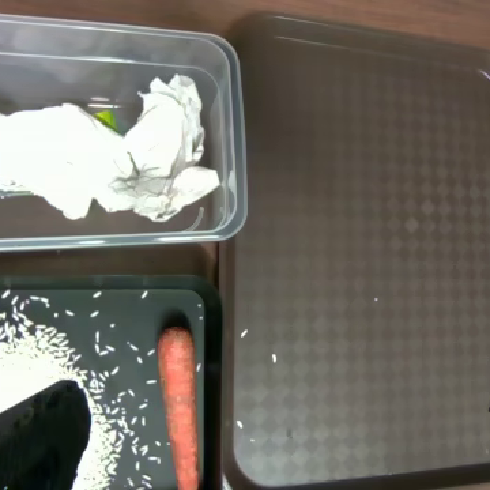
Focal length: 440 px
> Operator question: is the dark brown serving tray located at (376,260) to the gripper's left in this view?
No
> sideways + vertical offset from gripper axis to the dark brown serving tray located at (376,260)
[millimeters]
81 to the right, then 116 down
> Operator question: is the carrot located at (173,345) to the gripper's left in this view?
Yes
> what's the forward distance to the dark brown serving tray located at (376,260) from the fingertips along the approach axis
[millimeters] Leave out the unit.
283
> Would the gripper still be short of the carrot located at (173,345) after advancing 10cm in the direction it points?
Yes
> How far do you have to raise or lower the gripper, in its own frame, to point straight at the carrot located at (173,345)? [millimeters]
134 down
